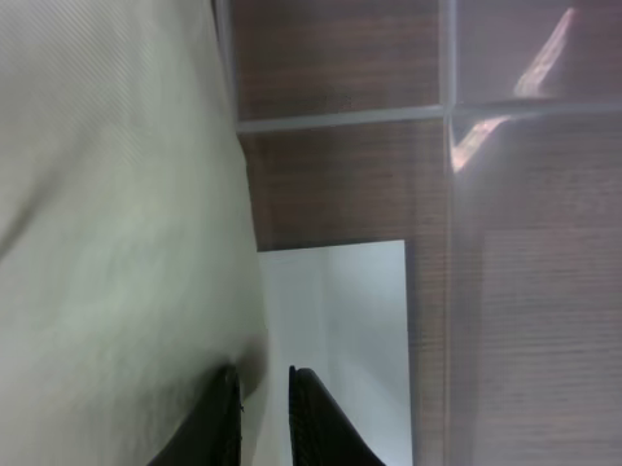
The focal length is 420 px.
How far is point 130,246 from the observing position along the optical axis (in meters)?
0.142

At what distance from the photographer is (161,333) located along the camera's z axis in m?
0.147

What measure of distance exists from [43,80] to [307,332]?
12.5 centimetres

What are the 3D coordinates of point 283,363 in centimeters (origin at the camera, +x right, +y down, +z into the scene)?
(-1.1, 4.8, 15.4)

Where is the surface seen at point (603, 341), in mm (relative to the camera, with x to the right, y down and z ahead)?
(106, 39, 162)

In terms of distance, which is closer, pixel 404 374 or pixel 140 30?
pixel 140 30

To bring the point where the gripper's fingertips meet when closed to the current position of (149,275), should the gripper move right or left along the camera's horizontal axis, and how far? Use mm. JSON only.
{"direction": "left", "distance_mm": 48}

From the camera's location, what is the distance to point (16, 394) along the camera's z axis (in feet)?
0.500

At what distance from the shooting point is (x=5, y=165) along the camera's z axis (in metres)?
0.136

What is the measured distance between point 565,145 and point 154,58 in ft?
0.457

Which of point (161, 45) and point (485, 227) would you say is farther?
point (485, 227)

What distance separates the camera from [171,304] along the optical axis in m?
0.146

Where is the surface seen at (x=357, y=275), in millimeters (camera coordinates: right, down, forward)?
(16, 15, 149)

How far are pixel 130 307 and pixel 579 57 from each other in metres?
0.174

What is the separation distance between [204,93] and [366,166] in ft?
0.193

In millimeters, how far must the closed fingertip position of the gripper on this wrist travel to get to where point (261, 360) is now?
58

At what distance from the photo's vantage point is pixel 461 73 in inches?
5.57

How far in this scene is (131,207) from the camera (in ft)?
0.459

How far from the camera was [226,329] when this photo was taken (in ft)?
0.484

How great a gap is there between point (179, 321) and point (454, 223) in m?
0.103

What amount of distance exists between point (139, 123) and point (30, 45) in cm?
4.3

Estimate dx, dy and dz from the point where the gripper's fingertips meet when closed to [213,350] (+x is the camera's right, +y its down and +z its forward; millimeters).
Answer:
(-27, 8, 54)

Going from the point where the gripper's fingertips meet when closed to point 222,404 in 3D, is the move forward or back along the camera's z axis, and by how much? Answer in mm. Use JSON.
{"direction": "back", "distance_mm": 22}

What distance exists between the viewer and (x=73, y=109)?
13.3cm
